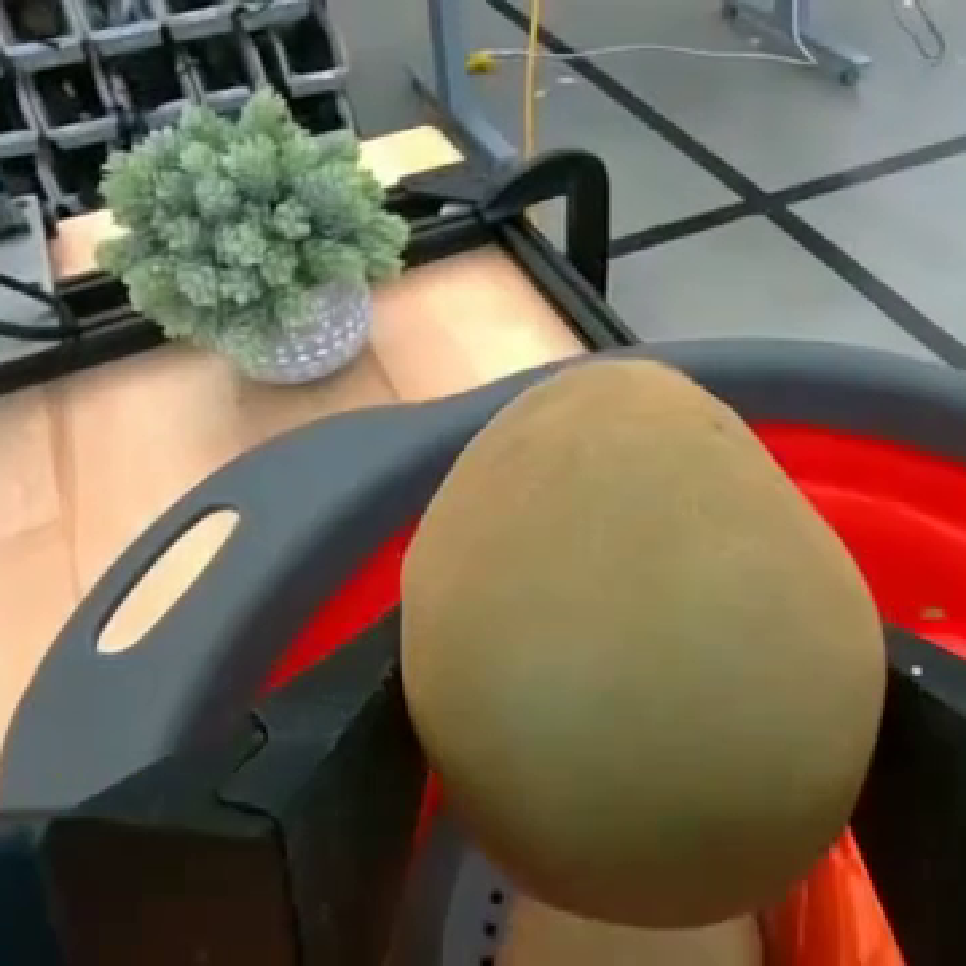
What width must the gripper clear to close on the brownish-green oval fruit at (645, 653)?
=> 4.3cm.
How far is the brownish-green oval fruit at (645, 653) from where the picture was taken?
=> 7.2cm.
